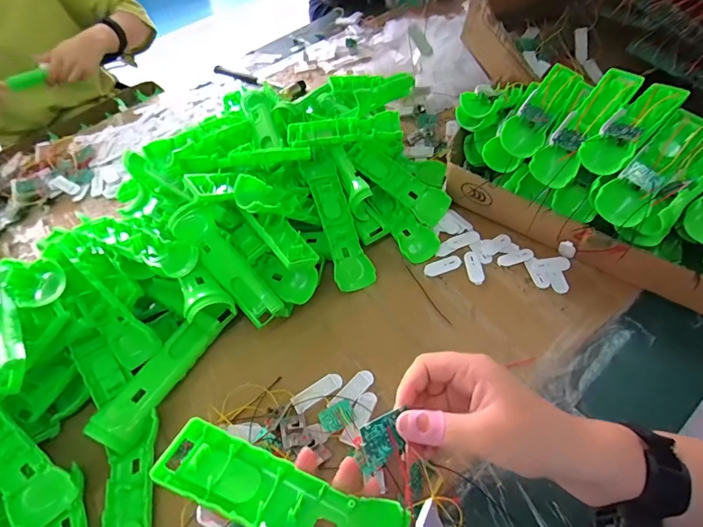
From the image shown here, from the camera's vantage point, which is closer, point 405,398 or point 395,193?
point 405,398

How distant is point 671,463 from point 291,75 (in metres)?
0.894

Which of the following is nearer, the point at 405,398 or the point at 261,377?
the point at 405,398

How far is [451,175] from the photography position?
0.537 metres

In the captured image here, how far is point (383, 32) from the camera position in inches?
34.90

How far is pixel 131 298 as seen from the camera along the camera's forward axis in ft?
1.610

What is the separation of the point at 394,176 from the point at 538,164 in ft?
0.630

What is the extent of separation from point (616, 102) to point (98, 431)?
2.152 feet

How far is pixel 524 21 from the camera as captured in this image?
66.6 centimetres

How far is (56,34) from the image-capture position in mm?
999

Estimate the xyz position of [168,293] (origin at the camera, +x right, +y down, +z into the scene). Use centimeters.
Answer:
(-21.9, 3.7, 51.3)

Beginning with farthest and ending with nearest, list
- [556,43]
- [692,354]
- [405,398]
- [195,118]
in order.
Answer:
[195,118]
[556,43]
[692,354]
[405,398]

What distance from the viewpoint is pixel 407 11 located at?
0.894 m

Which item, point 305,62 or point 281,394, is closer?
point 281,394

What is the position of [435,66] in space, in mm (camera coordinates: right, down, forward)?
(165, -383, 770)

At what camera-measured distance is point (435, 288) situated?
503mm

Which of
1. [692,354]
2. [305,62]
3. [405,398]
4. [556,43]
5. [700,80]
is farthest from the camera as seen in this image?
[305,62]

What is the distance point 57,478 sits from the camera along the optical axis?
16.74 inches

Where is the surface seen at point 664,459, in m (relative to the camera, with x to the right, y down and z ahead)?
(0.206, 0.130, 0.245)

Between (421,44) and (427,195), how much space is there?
29.3cm

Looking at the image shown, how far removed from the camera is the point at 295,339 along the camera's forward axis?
1.672 feet

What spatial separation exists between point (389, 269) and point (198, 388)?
27.1 cm

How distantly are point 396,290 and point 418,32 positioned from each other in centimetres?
44.4
